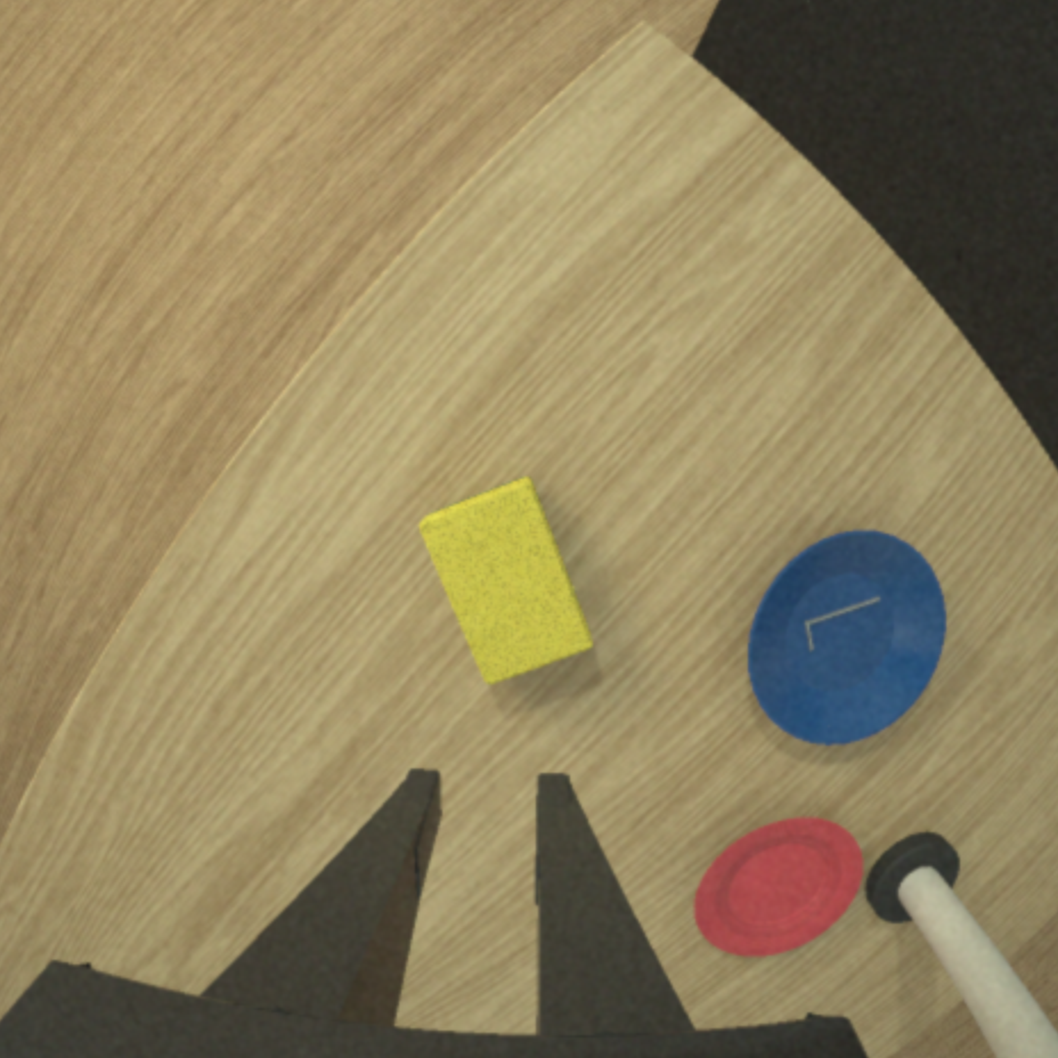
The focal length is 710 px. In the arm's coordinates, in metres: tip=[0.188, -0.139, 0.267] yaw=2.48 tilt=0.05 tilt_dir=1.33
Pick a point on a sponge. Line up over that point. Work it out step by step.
Sponge: at (507, 580)
Spot straight below the gripper: (511, 552)
Offset right in the image ≈ -0.002 m
Offset up in the image ≈ -0.017 m
Image right, in the arm's axes = (cos(yaw), sin(yaw)) = (cos(2.48), sin(2.48)) = (-0.789, 0.614)
Image up, in the arm's axes = (-sin(yaw), cos(yaw)) = (-0.614, -0.789)
Move = offset right × image right + offset up × image up = -0.002 × (-0.789, 0.614) + (-0.017) × (-0.614, -0.789) = (0.012, 0.012) m
Target = tip + move = (0.188, -0.139) + (0.012, 0.012) = (0.200, -0.127) m
Length of the move = √(0.012² + 0.012²) = 0.017 m
Lined up already (within 0.02 m)? 0.017 < 0.02, so yes
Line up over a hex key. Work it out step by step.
Hex key: at (831, 616)
Spot straight below the gripper: (511, 552)
Offset right in the image ≈ 0.224 m
Offset up in the image ≈ -0.046 m
Image right, in the arm's axes = (cos(yaw), sin(yaw)) = (cos(2.48), sin(2.48)) = (-0.789, 0.614)
Image up, in the arm's axes = (-sin(yaw), cos(yaw)) = (-0.614, -0.789)
Move = offset right × image right + offset up × image up = 0.224 × (-0.789, 0.614) + (-0.046) × (-0.614, -0.789) = (-0.148, 0.174) m
Target = tip + move = (0.188, -0.139) + (-0.148, 0.174) = (0.040, 0.035) m
Length of the move = √((-0.148)² + 0.174²) = 0.228 m
Lined up already (within 0.02 m)? 0.228 ≥ 0.02, so no
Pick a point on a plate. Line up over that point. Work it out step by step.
Plate: at (849, 646)
Spot straight below the gripper: (511, 552)
Offset right in the image ≈ 0.244 m
Offset up in the image ≈ -0.070 m
Image right, in the arm's axes = (cos(yaw), sin(yaw)) = (cos(2.48), sin(2.48)) = (-0.789, 0.614)
Image up, in the arm's axes = (-sin(yaw), cos(yaw)) = (-0.614, -0.789)
Move = offset right × image right + offset up × image up = 0.244 × (-0.789, 0.614) + (-0.070) × (-0.614, -0.789) = (-0.150, 0.205) m
Target = tip + move = (0.188, -0.139) + (-0.150, 0.205) = (0.038, 0.066) m
Length of the move = √((-0.150)² + 0.205²) = 0.254 m
Lined up already (within 0.02 m)? 0.254 ≥ 0.02, so no
